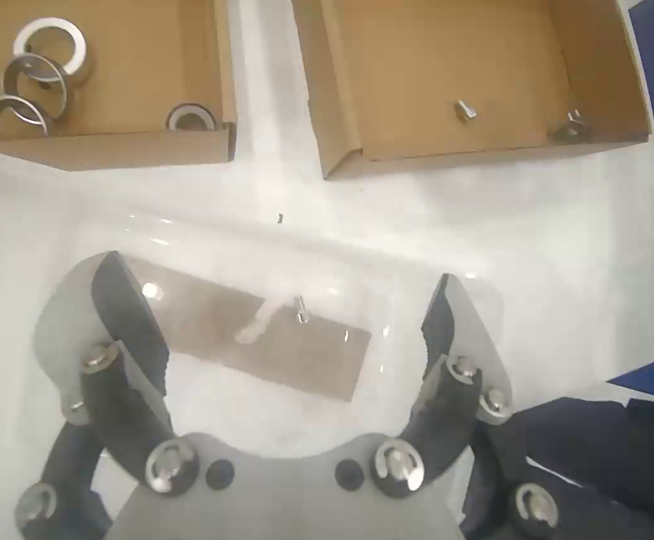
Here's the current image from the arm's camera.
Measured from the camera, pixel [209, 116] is 8.4 in away.
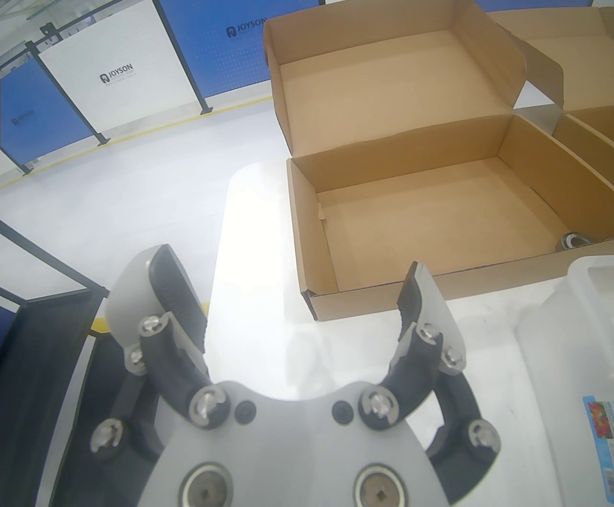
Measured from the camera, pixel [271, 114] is 90.9 in away.
